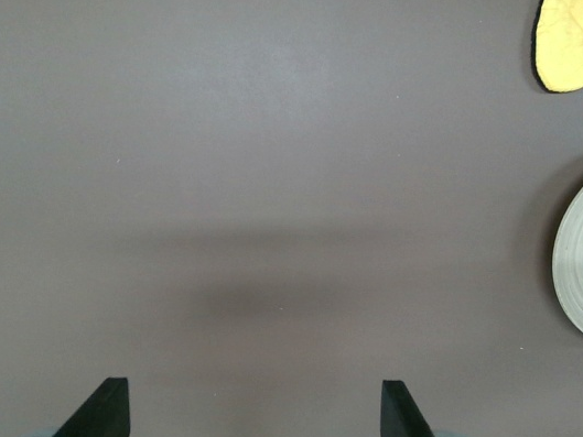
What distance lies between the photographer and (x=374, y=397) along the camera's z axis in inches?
24.85

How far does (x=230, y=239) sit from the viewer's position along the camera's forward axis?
1.892ft

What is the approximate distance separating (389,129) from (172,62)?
0.29 m

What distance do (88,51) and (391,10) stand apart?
0.38 metres

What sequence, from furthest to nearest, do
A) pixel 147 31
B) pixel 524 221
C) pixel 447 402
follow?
pixel 447 402, pixel 524 221, pixel 147 31

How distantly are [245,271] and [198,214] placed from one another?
10.0cm

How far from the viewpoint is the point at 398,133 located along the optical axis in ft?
1.86

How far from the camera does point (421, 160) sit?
574mm

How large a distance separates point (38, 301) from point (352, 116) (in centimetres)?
49.7

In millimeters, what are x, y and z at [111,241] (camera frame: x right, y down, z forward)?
(-243, 31, 571)

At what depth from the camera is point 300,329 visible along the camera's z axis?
606 mm

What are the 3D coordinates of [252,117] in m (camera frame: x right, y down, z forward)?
(-0.050, -0.130, 0.552)

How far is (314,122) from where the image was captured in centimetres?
55.8

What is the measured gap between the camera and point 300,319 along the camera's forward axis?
1.980ft

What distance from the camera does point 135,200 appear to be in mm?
563

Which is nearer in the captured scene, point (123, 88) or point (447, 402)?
point (123, 88)

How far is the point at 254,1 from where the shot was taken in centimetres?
52.9

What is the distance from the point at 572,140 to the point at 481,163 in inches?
5.05

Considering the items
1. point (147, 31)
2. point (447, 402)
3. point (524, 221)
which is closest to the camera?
point (147, 31)

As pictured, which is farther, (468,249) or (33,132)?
(468,249)

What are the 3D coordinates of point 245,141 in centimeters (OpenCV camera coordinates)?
(-6.0, -10.0, 55.7)

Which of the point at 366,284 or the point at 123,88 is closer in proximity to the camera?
the point at 123,88

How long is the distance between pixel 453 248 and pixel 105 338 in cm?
50.6
